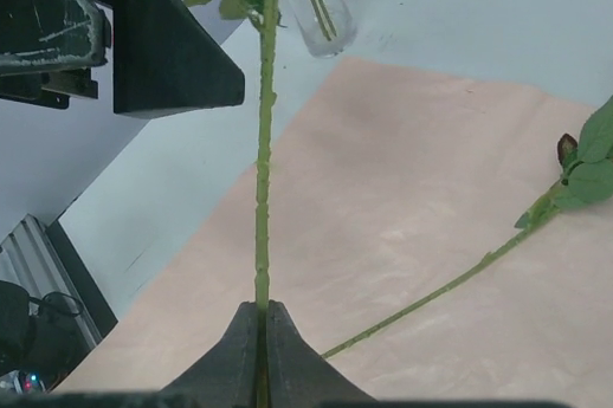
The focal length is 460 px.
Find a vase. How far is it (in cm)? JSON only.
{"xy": [326, 21], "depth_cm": 58.0}
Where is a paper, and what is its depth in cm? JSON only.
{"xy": [406, 175], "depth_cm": 45.7}
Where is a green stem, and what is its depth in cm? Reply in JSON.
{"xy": [520, 238], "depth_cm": 37.7}
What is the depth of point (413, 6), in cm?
56.6
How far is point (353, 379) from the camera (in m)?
0.394
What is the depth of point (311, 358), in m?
0.097
